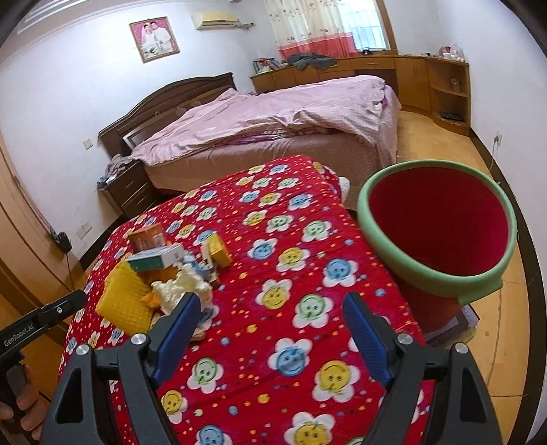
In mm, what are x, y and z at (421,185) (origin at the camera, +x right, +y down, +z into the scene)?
(260, -70, 320)

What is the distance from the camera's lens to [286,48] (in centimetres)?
274.9

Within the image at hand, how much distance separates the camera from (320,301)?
0.202 meters

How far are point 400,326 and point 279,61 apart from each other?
4.055m

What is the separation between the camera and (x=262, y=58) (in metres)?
3.040

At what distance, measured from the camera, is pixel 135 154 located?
169.6cm

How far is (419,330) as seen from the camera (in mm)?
147

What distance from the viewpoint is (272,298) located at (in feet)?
0.732

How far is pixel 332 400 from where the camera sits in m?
0.125

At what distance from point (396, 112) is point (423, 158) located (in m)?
0.547

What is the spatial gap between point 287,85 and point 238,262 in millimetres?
3482

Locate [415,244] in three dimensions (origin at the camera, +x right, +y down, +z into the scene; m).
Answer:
(0.298, 0.042, 0.389)

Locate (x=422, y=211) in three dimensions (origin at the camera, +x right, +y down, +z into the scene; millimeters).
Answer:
(279, -25, 344)

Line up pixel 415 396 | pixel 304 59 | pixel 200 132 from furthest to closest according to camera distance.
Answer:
pixel 304 59
pixel 200 132
pixel 415 396

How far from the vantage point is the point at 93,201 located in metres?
1.593

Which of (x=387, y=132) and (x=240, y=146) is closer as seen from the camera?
(x=387, y=132)

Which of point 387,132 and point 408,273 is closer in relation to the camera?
point 408,273

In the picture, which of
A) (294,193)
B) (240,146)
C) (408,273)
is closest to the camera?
(408,273)

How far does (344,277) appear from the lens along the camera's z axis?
215 millimetres

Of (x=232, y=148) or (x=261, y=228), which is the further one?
(x=232, y=148)

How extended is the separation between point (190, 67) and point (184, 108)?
2.286ft

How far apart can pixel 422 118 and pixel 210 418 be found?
3022mm

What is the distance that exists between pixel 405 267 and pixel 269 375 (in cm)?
16.8
